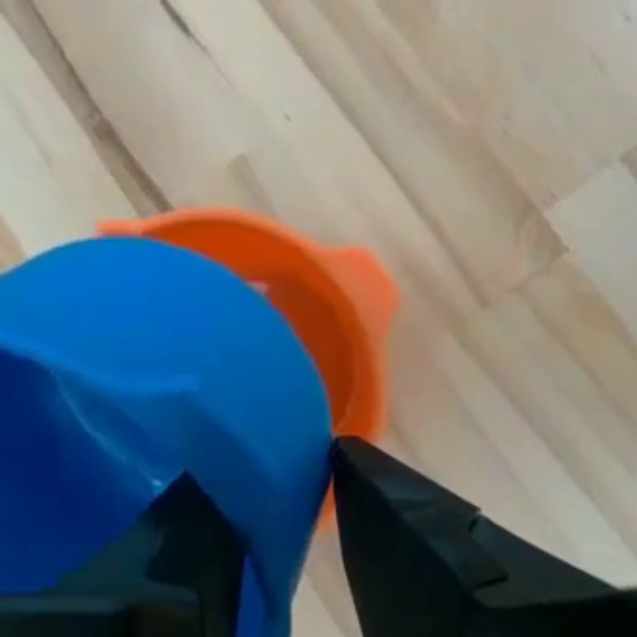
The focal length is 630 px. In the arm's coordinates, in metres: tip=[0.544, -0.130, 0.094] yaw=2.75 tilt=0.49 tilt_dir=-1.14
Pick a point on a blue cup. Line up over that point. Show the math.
Blue cup: at (114, 373)
Spot straight below the gripper: (296, 458)
Offset right in the picture ≈ -0.012 m
Offset up in the picture ≈ 0.017 m
Picture right, in the arm's axes = (cos(yaw), sin(yaw)) = (cos(2.75), sin(2.75)) = (-0.924, 0.382)
Picture up, in the arm's axes = (-sin(yaw), cos(yaw)) = (-0.382, -0.924)
Move = offset right × picture right + offset up × picture up = -0.012 × (-0.924, 0.382) + 0.017 × (-0.382, -0.924) = (0.005, -0.020) m
Target = tip + move = (0.544, -0.130) + (0.005, -0.020) = (0.549, -0.150) m
Length of the move = √(0.005² + (-0.020)²) = 0.021 m
Lined up before the move (within 0.02 m)? 0.021 ≥ 0.02, so no
